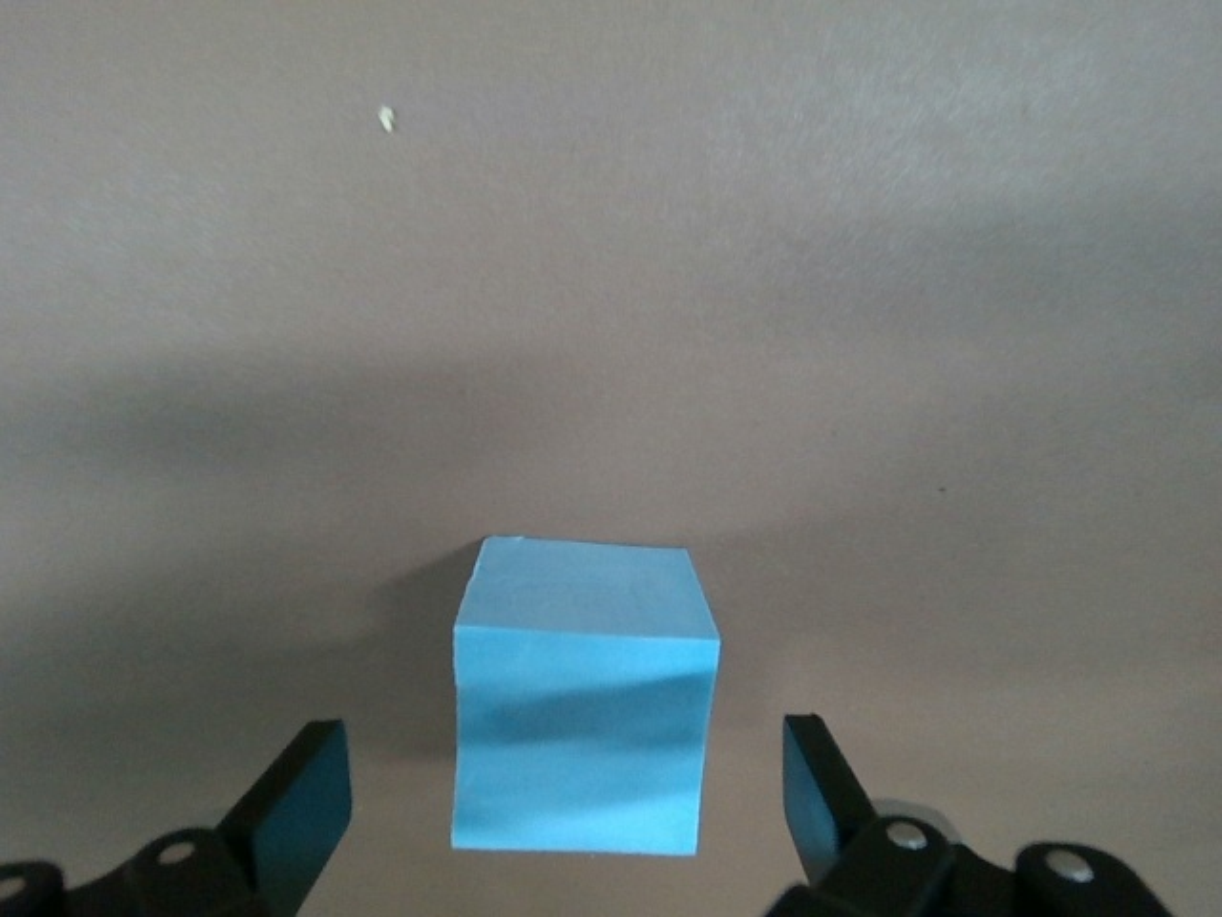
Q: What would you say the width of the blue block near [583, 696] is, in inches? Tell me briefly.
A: The blue block near [583, 696] is roughly 2.3 inches across.
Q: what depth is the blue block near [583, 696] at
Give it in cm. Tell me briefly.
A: From where the picture was taken, the blue block near [583, 696] is about 16.4 centimetres away.
